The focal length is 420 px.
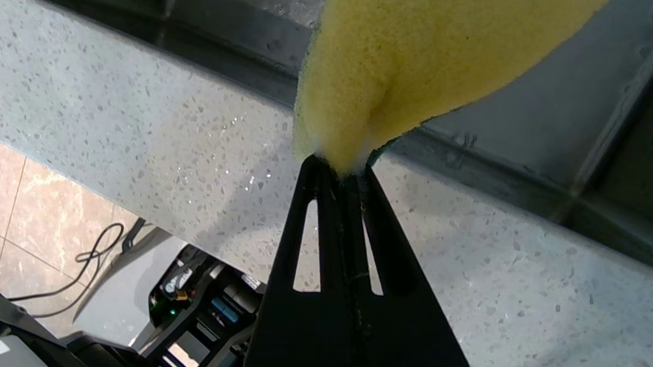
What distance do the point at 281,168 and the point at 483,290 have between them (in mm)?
125

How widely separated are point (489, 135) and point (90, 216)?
1229 mm

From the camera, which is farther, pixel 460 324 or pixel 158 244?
pixel 158 244

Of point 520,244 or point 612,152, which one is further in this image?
point 612,152

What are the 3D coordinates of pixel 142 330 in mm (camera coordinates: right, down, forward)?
(-451, 358, 991)

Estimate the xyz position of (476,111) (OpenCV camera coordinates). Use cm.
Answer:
(14.2, -6.9, 41.4)

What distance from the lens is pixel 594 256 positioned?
21.4 cm

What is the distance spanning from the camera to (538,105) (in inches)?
15.90

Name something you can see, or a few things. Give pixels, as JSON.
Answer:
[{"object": "squeezed sponge", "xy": [431, 46]}]

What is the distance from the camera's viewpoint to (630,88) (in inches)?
15.15

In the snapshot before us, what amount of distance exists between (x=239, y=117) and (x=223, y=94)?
0.051ft

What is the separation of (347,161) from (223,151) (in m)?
0.141

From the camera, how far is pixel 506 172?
41.2 cm

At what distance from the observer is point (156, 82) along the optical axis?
0.791 ft

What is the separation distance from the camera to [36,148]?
10.31 inches

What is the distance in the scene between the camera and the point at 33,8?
0.817 ft

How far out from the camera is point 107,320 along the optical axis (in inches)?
39.23
